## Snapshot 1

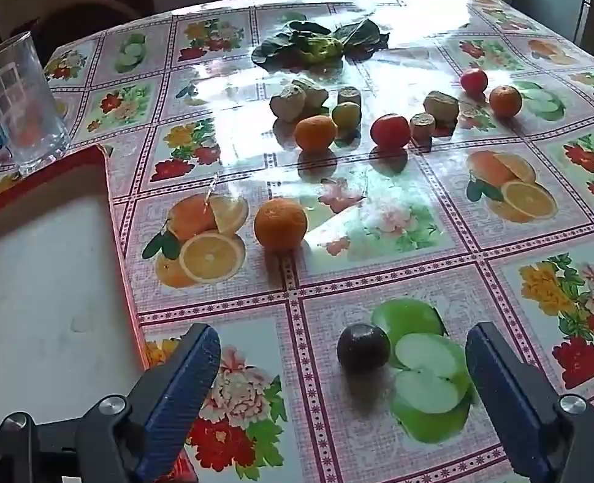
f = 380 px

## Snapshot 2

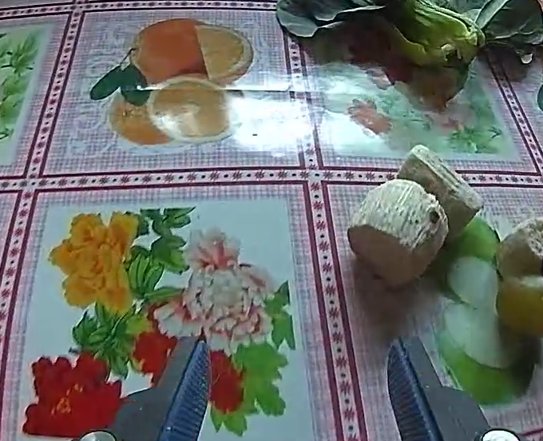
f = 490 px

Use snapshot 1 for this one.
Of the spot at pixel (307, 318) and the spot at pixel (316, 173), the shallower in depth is the spot at pixel (307, 318).
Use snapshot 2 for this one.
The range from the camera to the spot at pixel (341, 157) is 21.7 cm.
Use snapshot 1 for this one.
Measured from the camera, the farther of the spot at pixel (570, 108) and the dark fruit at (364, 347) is the spot at pixel (570, 108).
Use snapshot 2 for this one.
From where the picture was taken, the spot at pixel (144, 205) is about 19.5 cm away.
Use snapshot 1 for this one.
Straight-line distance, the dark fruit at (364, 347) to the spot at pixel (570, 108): 36.5 cm.
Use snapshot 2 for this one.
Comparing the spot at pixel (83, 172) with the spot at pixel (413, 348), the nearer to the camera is the spot at pixel (413, 348).
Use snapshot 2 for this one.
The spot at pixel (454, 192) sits 18.1 cm from the camera.
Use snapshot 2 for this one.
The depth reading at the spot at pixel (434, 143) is 22.9 cm.
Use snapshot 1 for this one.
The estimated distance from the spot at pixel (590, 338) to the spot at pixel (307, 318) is 18.1 cm.
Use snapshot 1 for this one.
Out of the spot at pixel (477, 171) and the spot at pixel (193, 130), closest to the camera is the spot at pixel (477, 171).
